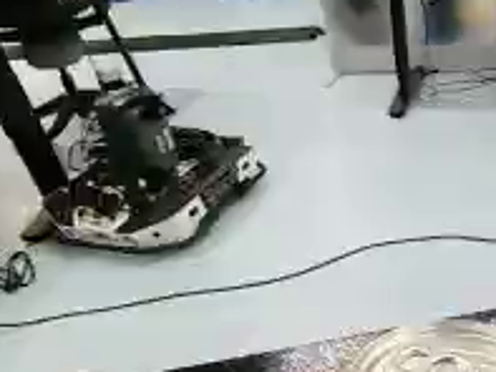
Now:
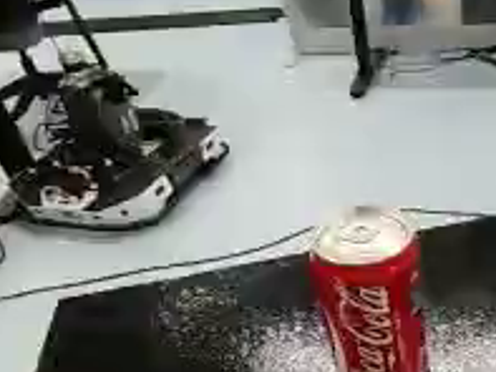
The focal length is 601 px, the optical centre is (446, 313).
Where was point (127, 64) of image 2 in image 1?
[165, 82]
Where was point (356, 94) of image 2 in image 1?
[395, 113]
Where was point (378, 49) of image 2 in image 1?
[419, 67]
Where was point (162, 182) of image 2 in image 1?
[196, 203]
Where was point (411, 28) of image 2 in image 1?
[453, 47]
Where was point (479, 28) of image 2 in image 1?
out of view
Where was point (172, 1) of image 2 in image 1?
[213, 20]
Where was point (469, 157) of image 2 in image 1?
out of view
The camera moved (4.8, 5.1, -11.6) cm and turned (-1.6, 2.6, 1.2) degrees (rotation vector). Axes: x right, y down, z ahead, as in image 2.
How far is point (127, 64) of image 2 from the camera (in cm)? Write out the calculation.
Match in image 1: (165, 82)
Lens distortion: small
Without the rotation = (165, 82) rotated by (1.6, -2.6, -1.2) degrees = (122, 63)
Parallax in x = 122 - 127 = -5 px, too small to triangulate
Depth ≈ 313.3 cm
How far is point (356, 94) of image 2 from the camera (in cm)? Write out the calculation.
Match in image 1: (395, 113)
Lens distortion: small
Without the rotation = (395, 113) rotated by (1.6, -2.6, -1.2) degrees = (362, 95)
Parallax in x = 362 - 356 = 6 px, too small to triangulate
Depth ≈ 270.1 cm
